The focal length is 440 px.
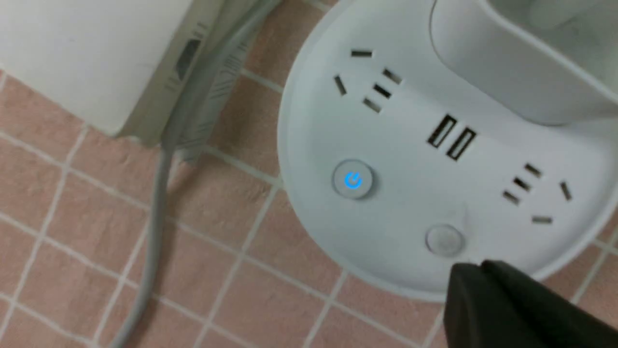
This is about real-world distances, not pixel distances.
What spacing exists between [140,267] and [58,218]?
4.7 centimetres

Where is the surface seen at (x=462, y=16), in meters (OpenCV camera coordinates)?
(0.038, -0.044, 0.117)

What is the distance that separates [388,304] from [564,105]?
0.385 feet

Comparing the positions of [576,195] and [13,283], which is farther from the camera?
[13,283]

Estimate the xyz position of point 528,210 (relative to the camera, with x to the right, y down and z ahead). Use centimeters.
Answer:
(7.9, 1.1, 16.4)

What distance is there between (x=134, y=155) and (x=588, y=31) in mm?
194

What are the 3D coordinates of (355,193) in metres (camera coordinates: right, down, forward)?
(0.014, 0.004, 0.168)

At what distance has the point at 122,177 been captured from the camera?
210 millimetres

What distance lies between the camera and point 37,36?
0.548 ft

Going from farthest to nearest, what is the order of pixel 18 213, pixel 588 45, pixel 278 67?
pixel 18 213
pixel 278 67
pixel 588 45

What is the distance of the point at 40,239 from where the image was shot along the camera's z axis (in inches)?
8.60

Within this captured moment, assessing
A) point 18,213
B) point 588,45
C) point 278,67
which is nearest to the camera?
point 588,45

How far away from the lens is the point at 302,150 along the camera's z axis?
0.563 ft

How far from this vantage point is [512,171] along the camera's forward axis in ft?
0.535

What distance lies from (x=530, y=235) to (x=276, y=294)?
4.48 inches

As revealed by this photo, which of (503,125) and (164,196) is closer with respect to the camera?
(503,125)

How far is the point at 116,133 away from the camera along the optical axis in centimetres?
16.9

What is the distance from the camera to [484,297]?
86mm

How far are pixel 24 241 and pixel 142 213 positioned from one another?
2.54 inches

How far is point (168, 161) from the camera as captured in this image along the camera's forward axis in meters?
0.197

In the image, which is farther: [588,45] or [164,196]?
[164,196]

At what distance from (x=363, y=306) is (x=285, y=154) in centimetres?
8.3

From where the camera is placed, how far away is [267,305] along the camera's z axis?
210mm
